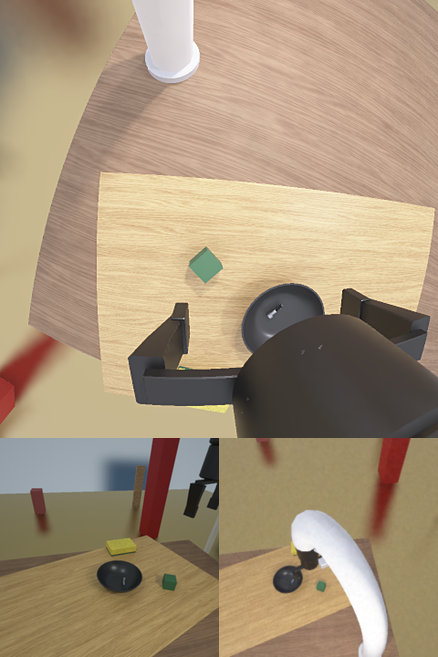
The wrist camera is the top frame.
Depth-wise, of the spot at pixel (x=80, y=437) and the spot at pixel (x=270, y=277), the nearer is the spot at pixel (x=270, y=277).
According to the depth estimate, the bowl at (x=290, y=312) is 43.5 centimeters from the camera.
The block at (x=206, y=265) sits 38.2 centimeters from the camera.
